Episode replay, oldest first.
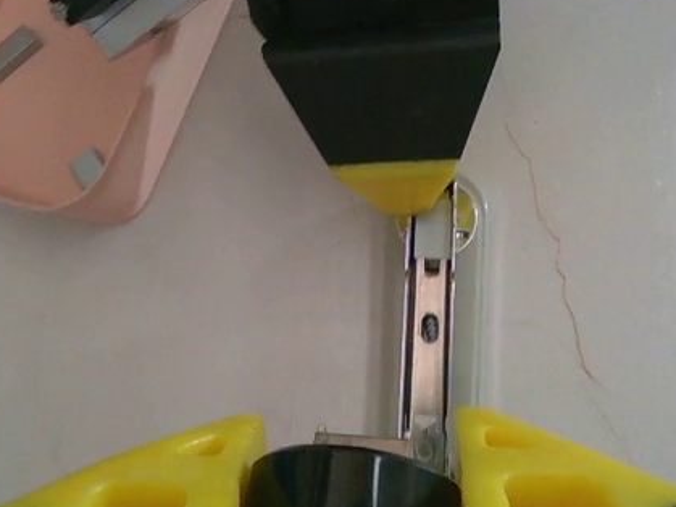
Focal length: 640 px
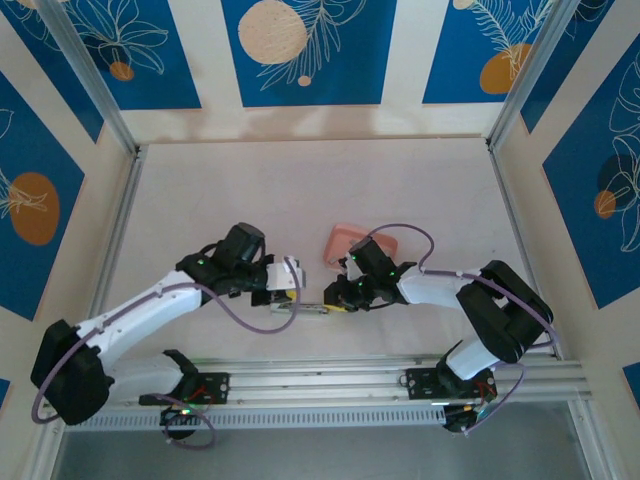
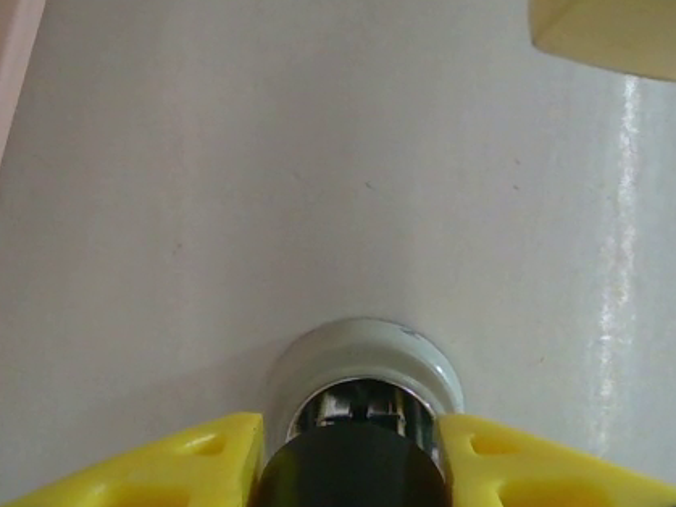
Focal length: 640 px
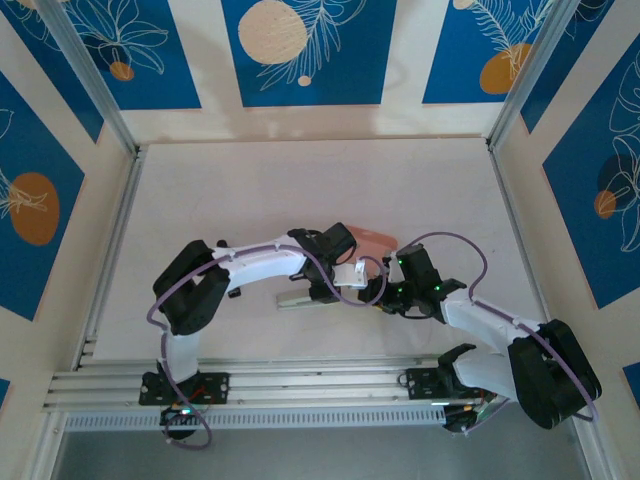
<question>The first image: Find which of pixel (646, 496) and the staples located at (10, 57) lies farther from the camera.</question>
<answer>the staples located at (10, 57)</answer>
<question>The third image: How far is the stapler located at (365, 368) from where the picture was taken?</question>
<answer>approximately 113 millimeters</answer>
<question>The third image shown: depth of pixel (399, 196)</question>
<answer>approximately 113 millimeters</answer>
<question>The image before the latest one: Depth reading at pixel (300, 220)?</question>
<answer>approximately 114 millimeters</answer>
